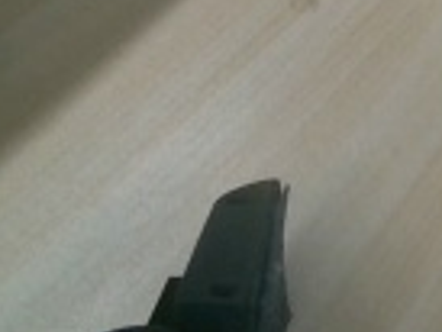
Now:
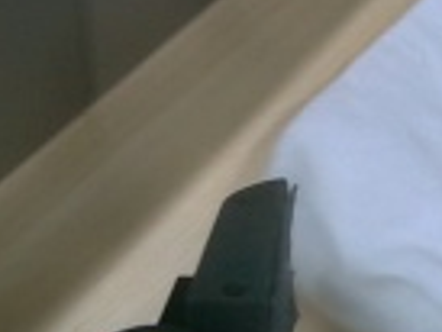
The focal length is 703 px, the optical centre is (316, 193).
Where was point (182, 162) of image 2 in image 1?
[86, 50]
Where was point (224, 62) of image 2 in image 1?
out of view
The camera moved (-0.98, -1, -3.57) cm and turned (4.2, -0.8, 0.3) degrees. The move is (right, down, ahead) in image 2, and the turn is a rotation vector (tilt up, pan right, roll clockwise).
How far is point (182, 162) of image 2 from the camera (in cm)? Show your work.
In image 1: (86, 50)
Lens distortion: small
With the camera's turn undone = (86, 50) rotated by (-4.2, 0.8, -0.3) degrees = (99, 105)
Parallax in x = 99 - 182 = -83 px
Pixels from centre = 99 - 316 = -217 px
Depth = (focal length × move right - pixels from centre × move ahead) / parallax = (703 × (-0.98) - (-217) × (-3.57)) / (-83) = (-688.94 - 774.69) / (-83) = -1463.63 / (-83) = 17.6 cm
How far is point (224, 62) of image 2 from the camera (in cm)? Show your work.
In image 1: out of view, so can't triangulate
Estimated depth ≈ 19.5 cm
